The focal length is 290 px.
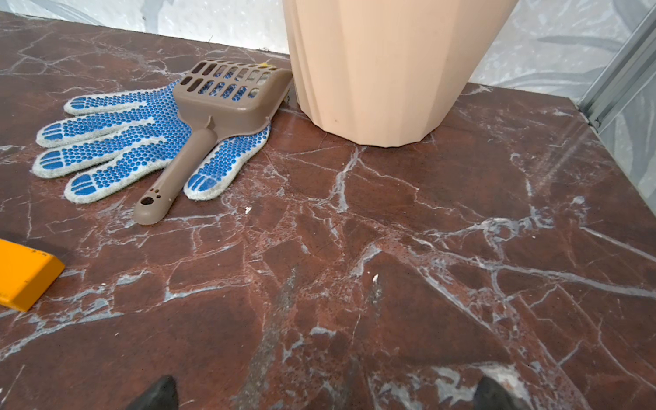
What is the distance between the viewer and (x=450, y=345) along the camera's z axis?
17.2 centimetres

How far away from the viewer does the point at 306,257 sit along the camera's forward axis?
0.652 ft

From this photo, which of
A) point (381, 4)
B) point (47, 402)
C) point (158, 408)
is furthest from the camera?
point (381, 4)

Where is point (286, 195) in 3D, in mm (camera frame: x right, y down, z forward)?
(-33, -6, 231)

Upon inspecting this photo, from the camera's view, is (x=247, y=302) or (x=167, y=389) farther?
(x=247, y=302)

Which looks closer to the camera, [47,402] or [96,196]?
[47,402]

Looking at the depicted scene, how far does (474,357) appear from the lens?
16.9 centimetres

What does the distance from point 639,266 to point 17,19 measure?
2.226 ft

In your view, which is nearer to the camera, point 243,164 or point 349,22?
point 349,22

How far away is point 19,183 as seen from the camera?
211mm

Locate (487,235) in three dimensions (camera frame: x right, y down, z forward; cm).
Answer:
(12.1, 2.3, 22.8)

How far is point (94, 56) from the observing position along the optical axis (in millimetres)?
329

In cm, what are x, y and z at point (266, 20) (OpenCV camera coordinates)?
(-8.0, -22.1, 39.2)

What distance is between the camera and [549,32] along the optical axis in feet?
1.141

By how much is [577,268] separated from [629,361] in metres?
0.061

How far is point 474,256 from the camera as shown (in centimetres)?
21.4

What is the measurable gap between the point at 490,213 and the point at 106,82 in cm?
37.8

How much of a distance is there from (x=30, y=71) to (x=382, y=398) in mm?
422

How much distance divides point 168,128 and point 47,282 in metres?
0.141

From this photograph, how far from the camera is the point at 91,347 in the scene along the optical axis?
14.9 centimetres

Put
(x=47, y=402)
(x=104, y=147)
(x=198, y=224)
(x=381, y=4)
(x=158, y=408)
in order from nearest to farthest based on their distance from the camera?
1. (x=158, y=408)
2. (x=47, y=402)
3. (x=381, y=4)
4. (x=198, y=224)
5. (x=104, y=147)

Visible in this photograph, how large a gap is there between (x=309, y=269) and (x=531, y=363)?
0.141m

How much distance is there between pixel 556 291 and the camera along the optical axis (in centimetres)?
20.3
